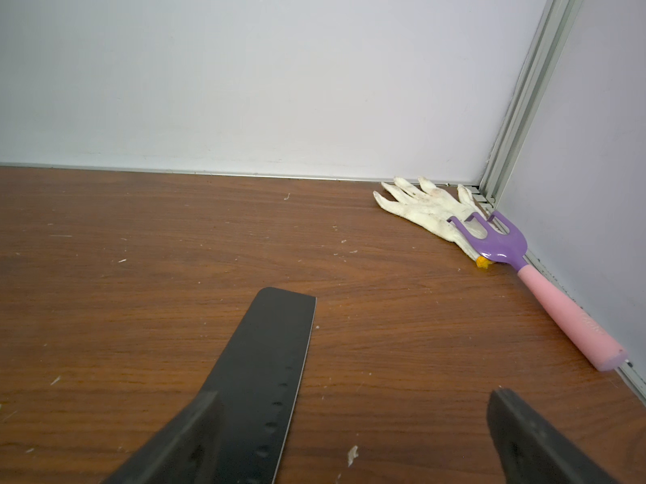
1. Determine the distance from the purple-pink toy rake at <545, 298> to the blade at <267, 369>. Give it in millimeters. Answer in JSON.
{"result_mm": 273}
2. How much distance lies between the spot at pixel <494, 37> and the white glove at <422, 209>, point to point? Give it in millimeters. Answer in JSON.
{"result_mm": 264}
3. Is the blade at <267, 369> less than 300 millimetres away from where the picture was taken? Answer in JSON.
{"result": true}
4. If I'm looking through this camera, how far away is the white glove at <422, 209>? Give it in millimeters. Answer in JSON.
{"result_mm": 393}
